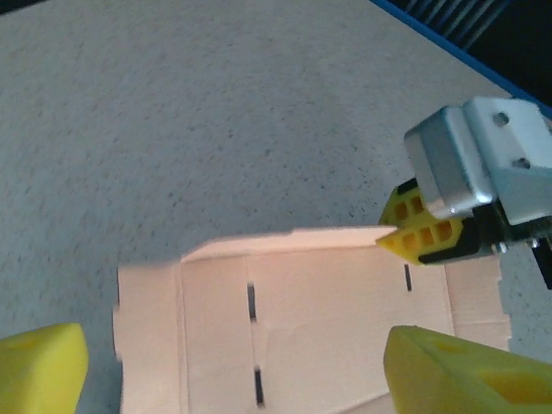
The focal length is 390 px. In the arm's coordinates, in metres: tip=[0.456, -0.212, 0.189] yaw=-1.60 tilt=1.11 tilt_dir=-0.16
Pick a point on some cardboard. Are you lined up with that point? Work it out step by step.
Cardboard: at (194, 343)
Spot straight below the gripper: (172, 409)
Offset right in the picture ≈ 0.007 m
Offset up in the picture ≈ 0.029 m
Picture right, in the arm's axes = (cos(yaw), sin(yaw)) = (cos(-1.60), sin(-1.60)) = (-0.029, -1.000)
Picture up, in the arm's axes = (-sin(yaw), cos(yaw)) = (1.000, -0.029)
Move = offset right × picture right + offset up × picture up = 0.007 × (-0.029, -1.000) + 0.029 × (1.000, -0.029) = (0.029, -0.008) m
Goal = tip + move = (0.456, -0.212) + (0.029, -0.008) = (0.485, -0.220) m
Length of the move = √(0.029² + (-0.008)²) = 0.030 m
Lined up (within 0.02 m)? 0.030 ≥ 0.02, so no
